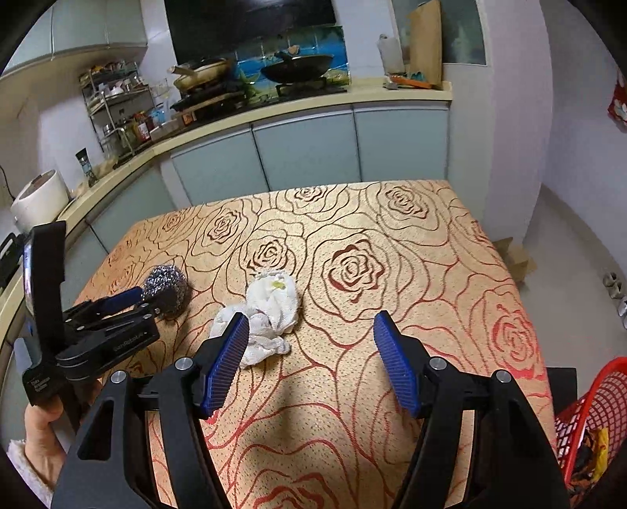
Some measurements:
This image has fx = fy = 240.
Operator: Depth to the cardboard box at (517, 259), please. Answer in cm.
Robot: Around 69 centimetres.
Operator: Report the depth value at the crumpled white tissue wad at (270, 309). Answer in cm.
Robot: Around 18 centimetres.
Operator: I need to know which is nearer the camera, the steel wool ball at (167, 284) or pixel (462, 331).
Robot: Pixel (462, 331).
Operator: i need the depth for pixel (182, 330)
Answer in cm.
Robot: Around 21 centimetres.
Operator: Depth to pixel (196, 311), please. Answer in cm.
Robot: Around 23 centimetres.
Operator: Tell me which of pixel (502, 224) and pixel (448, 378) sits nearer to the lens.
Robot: Pixel (448, 378).
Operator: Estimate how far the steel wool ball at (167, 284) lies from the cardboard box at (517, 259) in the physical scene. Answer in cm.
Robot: Around 107 centimetres.
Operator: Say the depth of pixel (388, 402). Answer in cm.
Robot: Around 13 centimetres.
